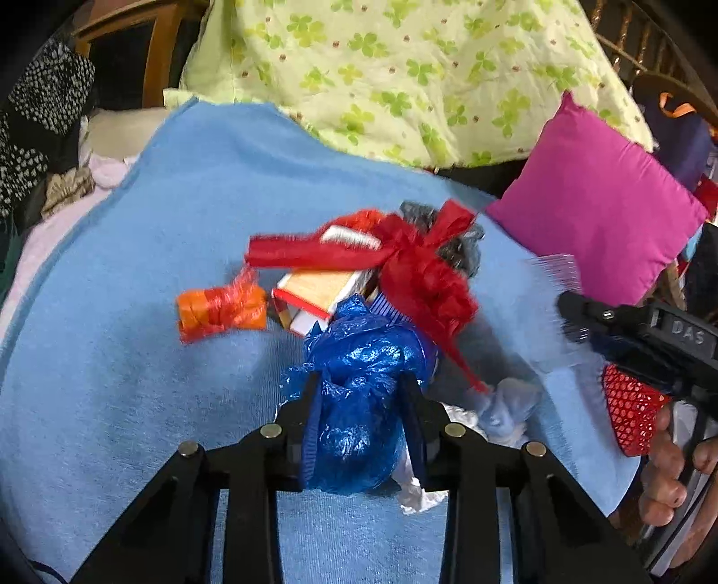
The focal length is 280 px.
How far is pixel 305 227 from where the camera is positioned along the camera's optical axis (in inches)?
12.51

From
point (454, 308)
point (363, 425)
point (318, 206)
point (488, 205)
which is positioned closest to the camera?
point (363, 425)

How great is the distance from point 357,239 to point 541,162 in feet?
1.519

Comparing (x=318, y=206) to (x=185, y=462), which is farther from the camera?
(x=318, y=206)

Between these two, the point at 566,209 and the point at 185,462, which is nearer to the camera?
the point at 185,462

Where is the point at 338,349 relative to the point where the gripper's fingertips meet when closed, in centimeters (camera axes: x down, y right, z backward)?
(-1.3, -1.0, -1.2)

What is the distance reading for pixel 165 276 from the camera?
21.4 cm

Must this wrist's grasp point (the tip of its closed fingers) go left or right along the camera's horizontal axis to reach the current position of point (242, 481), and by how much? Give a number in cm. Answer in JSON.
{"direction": "left", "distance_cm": 3.1}

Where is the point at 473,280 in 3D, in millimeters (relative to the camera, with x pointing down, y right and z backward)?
(-34, 145, -325)

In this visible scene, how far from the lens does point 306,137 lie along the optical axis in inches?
18.91

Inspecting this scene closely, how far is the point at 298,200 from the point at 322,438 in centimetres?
32.9

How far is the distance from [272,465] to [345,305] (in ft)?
0.388

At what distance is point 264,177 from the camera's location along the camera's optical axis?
38.0 cm

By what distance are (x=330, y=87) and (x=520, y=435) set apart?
2.795 ft

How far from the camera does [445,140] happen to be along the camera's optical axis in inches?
28.65

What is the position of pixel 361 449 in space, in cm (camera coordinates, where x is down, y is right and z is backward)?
(6.0, 0.1, -10.7)

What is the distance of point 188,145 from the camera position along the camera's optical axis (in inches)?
13.87

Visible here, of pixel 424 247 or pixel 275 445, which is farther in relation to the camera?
pixel 424 247

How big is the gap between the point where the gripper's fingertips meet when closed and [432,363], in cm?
4.5

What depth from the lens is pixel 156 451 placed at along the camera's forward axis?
0.124 m

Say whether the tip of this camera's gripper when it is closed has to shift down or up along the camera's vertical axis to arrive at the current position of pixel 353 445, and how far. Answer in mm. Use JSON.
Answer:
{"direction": "down", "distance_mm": 23}

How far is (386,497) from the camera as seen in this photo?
149 mm

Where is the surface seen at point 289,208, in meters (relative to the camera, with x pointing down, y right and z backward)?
(-0.130, -0.090, -0.336)

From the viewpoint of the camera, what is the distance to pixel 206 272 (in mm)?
233

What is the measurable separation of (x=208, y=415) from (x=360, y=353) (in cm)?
11.3

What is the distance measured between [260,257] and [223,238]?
0.392ft

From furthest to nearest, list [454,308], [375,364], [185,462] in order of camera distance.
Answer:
[454,308] → [375,364] → [185,462]
